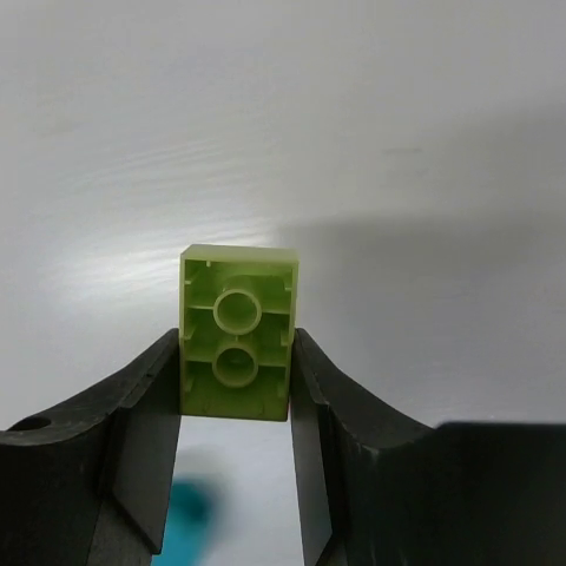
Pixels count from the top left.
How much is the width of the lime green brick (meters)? 0.030 m
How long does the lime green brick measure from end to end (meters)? 0.047 m
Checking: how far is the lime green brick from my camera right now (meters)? 0.126 m
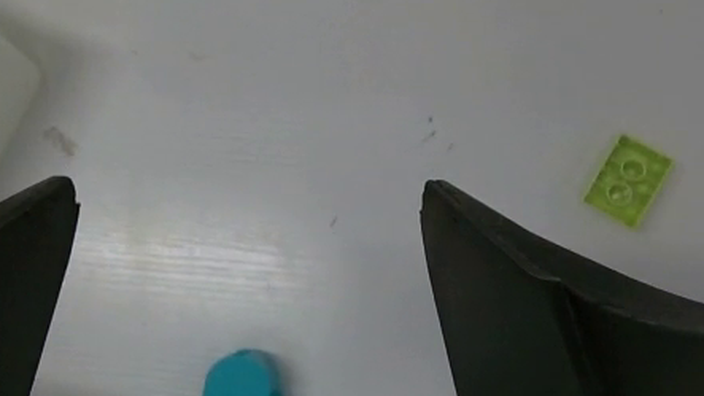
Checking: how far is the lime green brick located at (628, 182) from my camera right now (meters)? 0.352 m
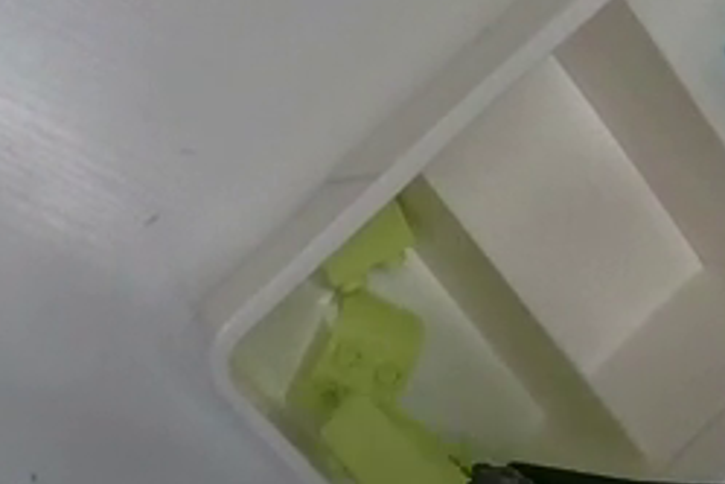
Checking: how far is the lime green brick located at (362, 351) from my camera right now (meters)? 0.390 m
